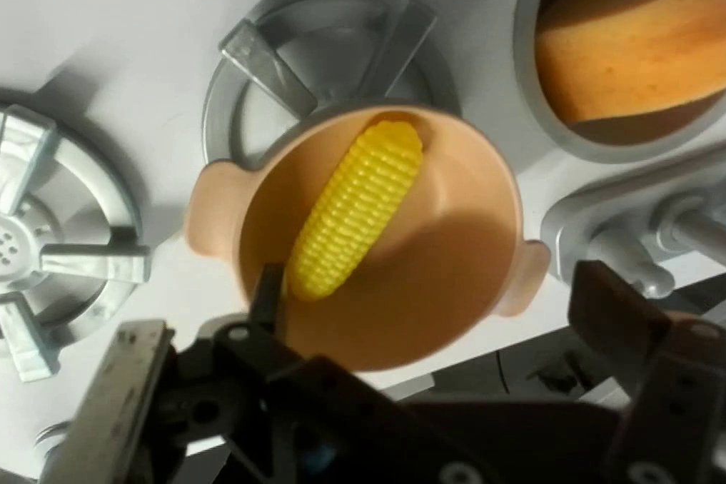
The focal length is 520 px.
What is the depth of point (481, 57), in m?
0.263
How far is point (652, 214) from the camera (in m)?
0.310
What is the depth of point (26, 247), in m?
0.245
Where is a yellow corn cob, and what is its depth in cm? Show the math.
Pixel: (356, 209)
Opposite edges: (296, 297), (409, 123)
Span in the image = sqrt((409 - 296)^2 + (297 - 123)^2) = 207 px
Actual span ≈ 9.1 cm
Distance = focal length * actual span / span in the image = 520 * 9.1 / 207 = 22.9 cm
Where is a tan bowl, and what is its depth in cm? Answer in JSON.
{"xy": [452, 255], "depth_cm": 24.5}
